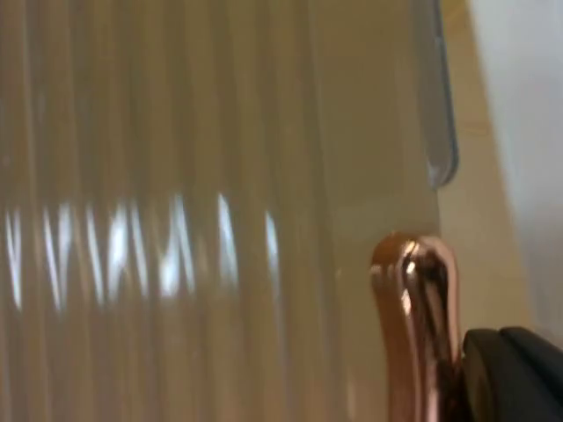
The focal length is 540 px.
Distance of the spot at (487, 367) from the lens? In mm, please.
=> 122 millimetres
Does the spot at (480, 407) appear deeper in the image than the spot at (497, 344)?
=> nope
Could you tell me how far apart the spot at (455, 396) and the spot at (480, 407) really are? In mm, please.
=> 5 millimetres
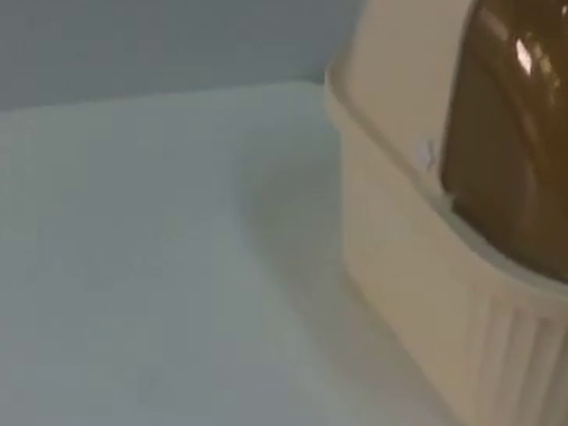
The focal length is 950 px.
Distance of the spot at (24, 297) from the lens? In mm, please.
=> 603 millimetres
Does the spot at (117, 17) appear deeper in the image than the spot at (465, 242)?
=> yep
Could you tell me how far apart the spot at (117, 17) and the spot at (498, 408) really are? In mm, please.
=> 426 millimetres
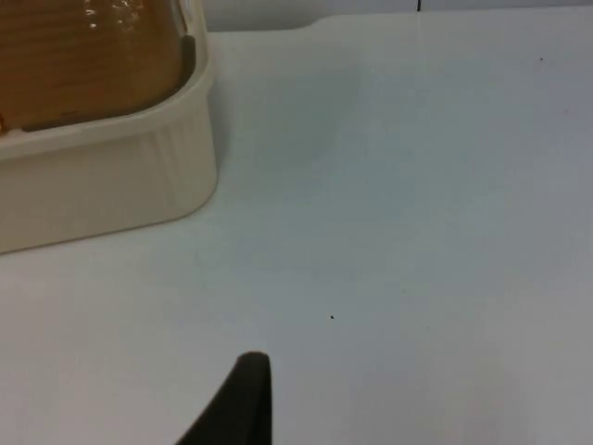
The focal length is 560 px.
Distance of the spot at (69, 389) from the lens? In mm, please.
=> 423 millimetres
Does the spot at (447, 282) appear deeper in the image than the spot at (575, 151)?
=> nope
Could you tell me how far apart the spot at (562, 13) and the spot at (463, 397) really are? In mm, please.
=> 538 millimetres
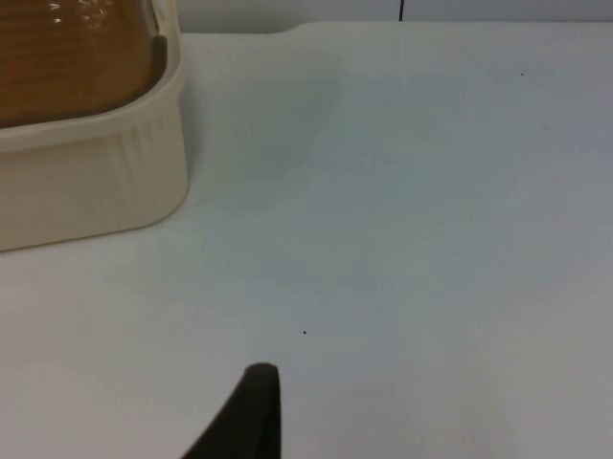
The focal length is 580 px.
Distance of the spot at (447, 340) from the lens? In mm, please.
=> 440 millimetres
Does the spot at (575, 229) appear deeper in the image than the spot at (293, 382)?
=> yep
Could you tell me how far apart the spot at (447, 340) and the spot at (293, 382) really are? In mm, please.
=> 120 millimetres
